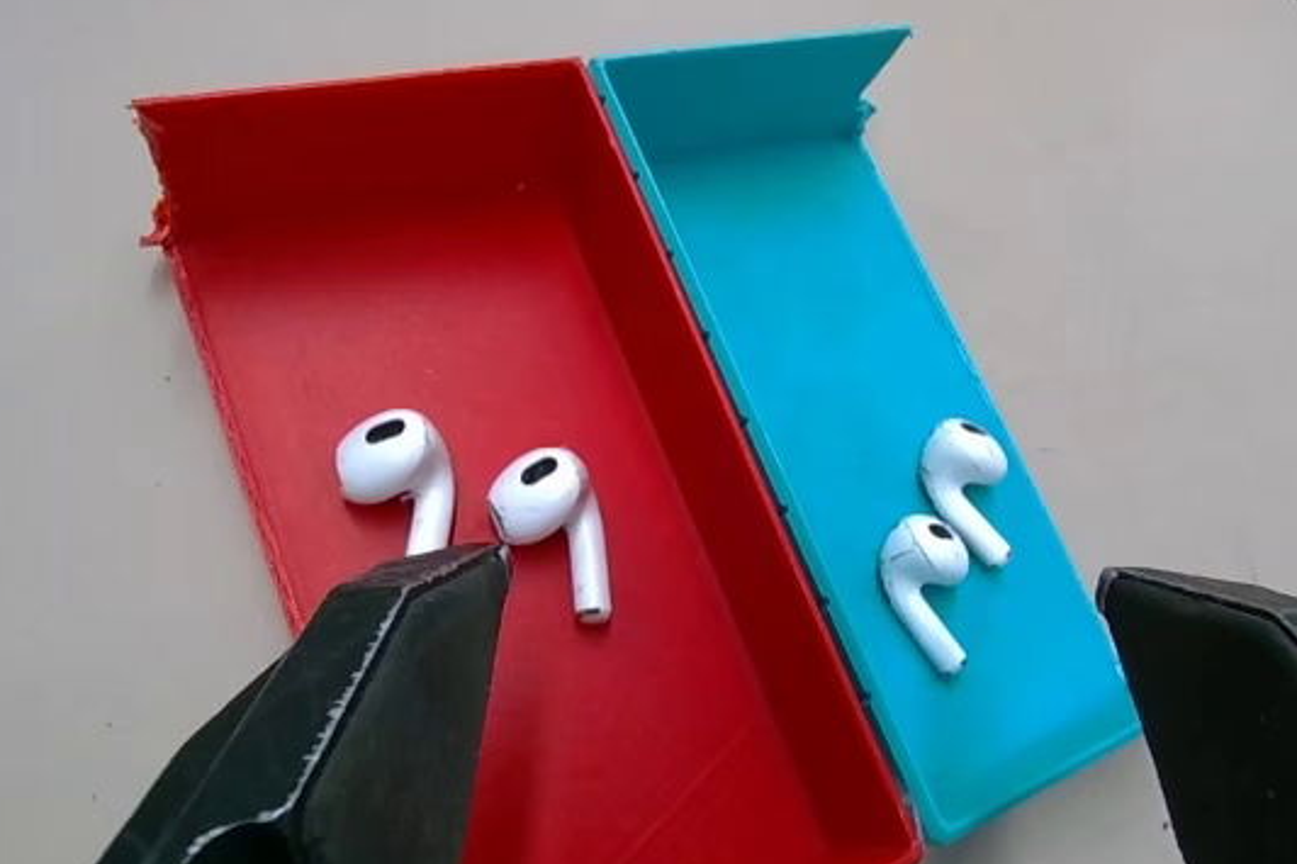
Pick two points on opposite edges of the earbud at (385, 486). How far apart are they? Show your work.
Physical size ≈ 1.7 cm
Edges: (345, 496), (451, 470)
Size in pixels = √((451 − 345)² + (496 − 470)²) = 109 px
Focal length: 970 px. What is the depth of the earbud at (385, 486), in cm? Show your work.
Distance from the camera = focal length × physical size ÷ size in pixels = 970 × 1.7 ÷ 109 = 15.1 cm
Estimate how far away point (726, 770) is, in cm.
16.2
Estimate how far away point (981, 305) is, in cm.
22.1
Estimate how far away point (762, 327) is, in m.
0.196
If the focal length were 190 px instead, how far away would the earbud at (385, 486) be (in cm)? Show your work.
Distance from the camera = focal length × physical size ÷ size in pixels = 190 × 1.7 ÷ 109 = 3.0 cm
